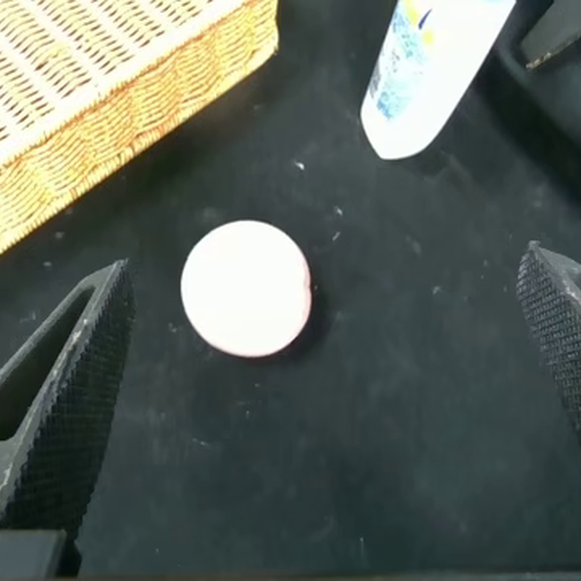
Does a 20cm opening suffice to grasp the ball across its width? Yes or no? Answer: Yes
